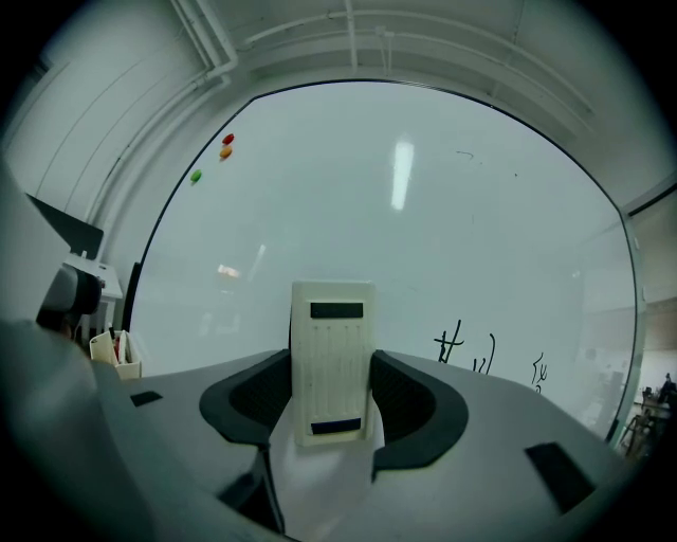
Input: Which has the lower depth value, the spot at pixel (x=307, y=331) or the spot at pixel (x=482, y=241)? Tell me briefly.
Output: The spot at pixel (x=307, y=331), it seems.
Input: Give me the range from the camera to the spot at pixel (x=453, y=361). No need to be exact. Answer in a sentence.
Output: The depth is 10 centimetres.
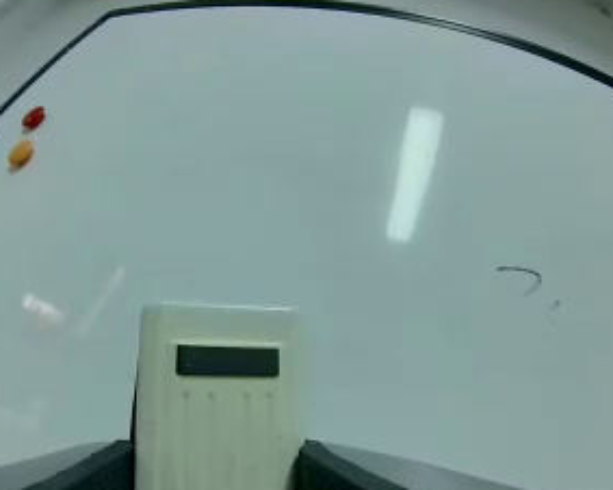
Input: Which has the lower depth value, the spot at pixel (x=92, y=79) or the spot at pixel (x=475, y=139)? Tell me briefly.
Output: The spot at pixel (x=475, y=139), it seems.
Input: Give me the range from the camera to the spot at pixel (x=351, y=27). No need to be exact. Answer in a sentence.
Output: The depth is 29 centimetres.
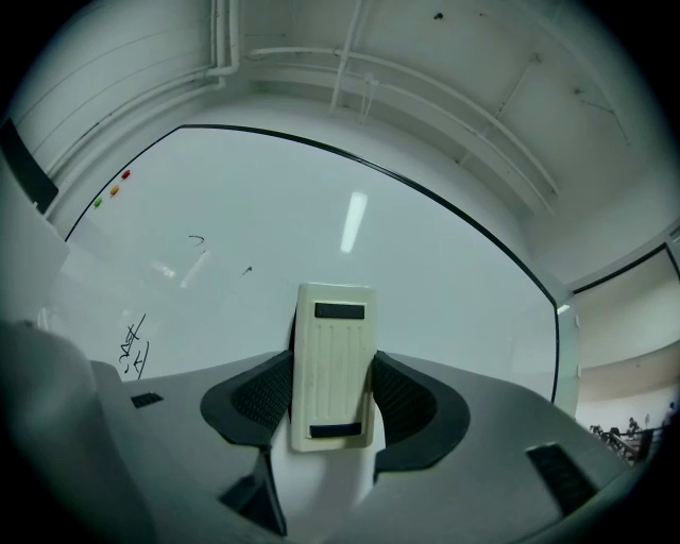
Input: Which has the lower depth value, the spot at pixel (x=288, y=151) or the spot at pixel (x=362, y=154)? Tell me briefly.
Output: The spot at pixel (x=288, y=151), it seems.
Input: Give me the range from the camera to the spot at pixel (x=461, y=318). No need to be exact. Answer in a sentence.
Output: The depth is 14 centimetres.
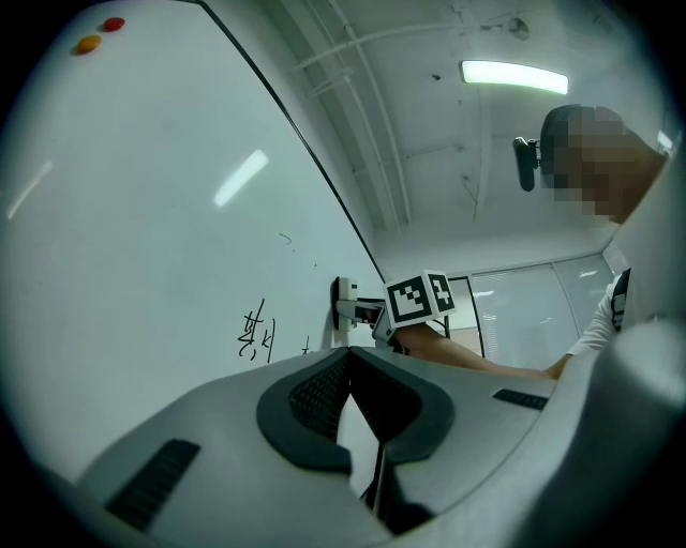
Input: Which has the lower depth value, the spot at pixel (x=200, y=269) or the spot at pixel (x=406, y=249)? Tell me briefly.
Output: The spot at pixel (x=200, y=269), it seems.
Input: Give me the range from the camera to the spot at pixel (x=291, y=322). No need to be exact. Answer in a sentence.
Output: The depth is 22 centimetres.
